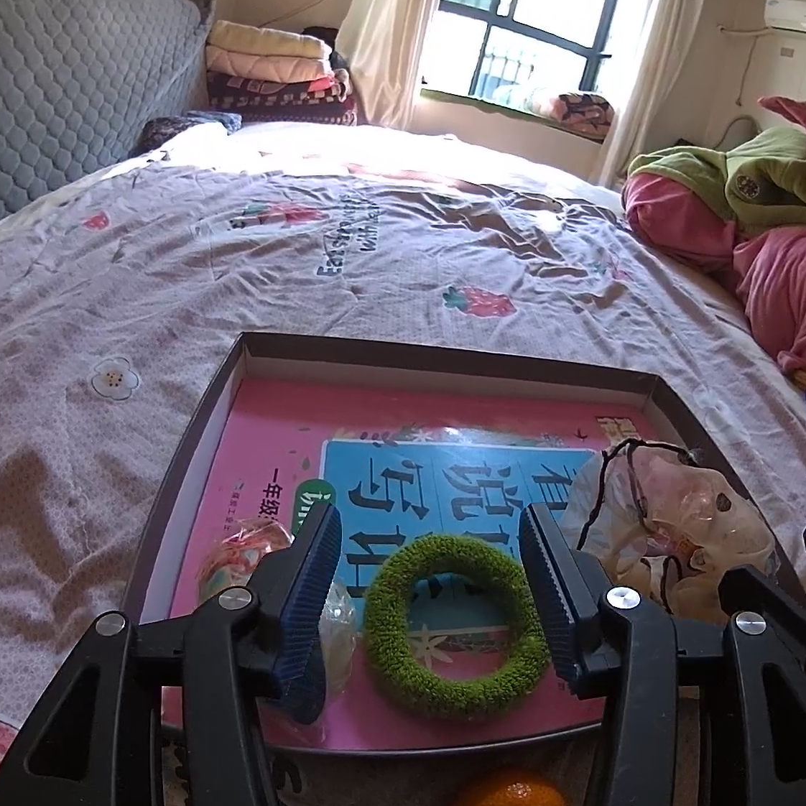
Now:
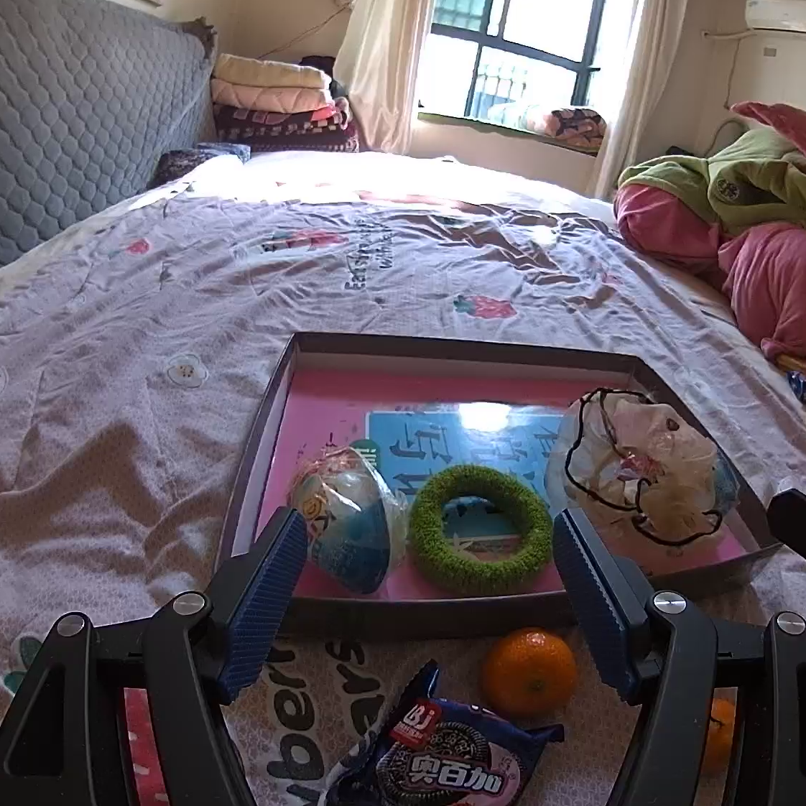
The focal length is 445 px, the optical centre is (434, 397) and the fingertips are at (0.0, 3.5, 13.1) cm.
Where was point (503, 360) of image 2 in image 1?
[498, 374]
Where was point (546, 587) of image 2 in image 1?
[539, 725]
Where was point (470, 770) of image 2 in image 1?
out of view
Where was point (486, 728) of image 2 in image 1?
out of view
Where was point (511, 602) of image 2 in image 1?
[491, 749]
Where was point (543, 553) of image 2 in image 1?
[537, 671]
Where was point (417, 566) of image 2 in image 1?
[369, 677]
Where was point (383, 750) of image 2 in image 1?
out of view
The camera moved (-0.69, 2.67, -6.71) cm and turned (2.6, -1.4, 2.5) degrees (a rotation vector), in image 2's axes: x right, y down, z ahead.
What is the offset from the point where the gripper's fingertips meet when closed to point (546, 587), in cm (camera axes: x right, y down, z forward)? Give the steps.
In image 1: (539, 725)
Lens distortion: too large to triangulate
Estimated depth ≈ 19.8 cm
Right of the camera ≈ 5.5 cm
Down from the camera ≈ 9.3 cm
From the fingertips = (right, down, depth) − fingertips = (5.5, 9.3, 19.8) − (0.0, 3.5, 13.1) = (5.5, 5.8, 6.7) cm
Would closing now pinch that exact spot? no
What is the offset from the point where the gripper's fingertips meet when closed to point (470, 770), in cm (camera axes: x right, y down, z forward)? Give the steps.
In image 1: out of view, so can't triangulate
Estimated depth ≈ 11.3 cm
Right of the camera ≈ 1.2 cm
Down from the camera ≈ 12.9 cm
From the fingertips = (right, down, depth) − fingertips = (1.2, 12.9, 11.3) − (0.0, 3.5, 13.1) = (1.2, 9.4, -1.8) cm
Would closing now pinch that exact spot? no
